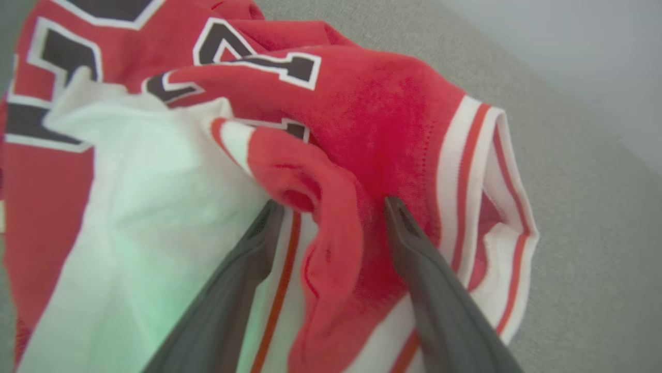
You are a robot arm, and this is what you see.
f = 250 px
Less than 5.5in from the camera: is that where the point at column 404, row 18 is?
No.
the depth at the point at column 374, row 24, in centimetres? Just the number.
20.5
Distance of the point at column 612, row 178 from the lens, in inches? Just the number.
8.6
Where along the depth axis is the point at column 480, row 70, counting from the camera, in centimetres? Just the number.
21.4
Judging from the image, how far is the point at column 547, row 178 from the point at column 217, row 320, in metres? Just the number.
0.251
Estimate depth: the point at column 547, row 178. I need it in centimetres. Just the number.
19.9
